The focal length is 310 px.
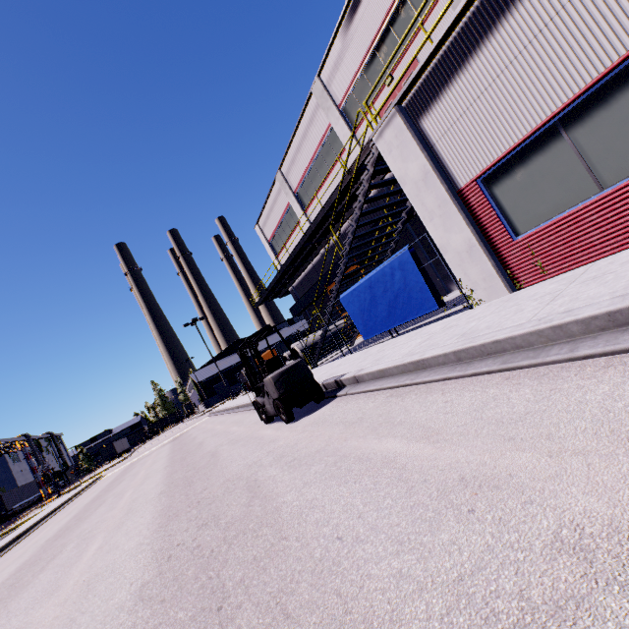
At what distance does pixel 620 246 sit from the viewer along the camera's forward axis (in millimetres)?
5234

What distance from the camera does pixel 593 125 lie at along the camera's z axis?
502 cm

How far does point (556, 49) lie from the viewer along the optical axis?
492 centimetres

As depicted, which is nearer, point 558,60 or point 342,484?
point 342,484

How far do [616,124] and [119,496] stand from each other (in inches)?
617

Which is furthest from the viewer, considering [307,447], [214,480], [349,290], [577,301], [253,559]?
[349,290]

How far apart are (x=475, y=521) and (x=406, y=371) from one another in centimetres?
381

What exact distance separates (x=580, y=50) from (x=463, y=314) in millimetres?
4669

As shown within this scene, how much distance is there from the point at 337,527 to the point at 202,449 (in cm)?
987

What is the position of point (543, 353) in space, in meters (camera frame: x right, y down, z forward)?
(2.38, 0.40, 3.26)

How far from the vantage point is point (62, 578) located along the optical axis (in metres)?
5.04

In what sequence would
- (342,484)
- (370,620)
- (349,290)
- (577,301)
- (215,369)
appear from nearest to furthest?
(370,620) < (342,484) < (577,301) < (349,290) < (215,369)

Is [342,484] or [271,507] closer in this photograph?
[342,484]

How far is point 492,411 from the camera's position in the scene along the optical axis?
2.84 metres

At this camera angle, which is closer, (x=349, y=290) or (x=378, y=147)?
(x=378, y=147)

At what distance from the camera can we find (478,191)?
6672 mm

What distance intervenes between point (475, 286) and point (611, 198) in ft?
9.11

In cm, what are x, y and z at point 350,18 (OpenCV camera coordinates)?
(182, -1499, 1591)

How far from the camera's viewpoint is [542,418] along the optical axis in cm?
235

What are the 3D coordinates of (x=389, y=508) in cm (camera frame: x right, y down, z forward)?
(55, 141, 229)

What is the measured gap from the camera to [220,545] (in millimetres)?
3160

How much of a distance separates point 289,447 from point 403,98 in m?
7.69

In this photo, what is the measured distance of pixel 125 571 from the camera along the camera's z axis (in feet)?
12.7
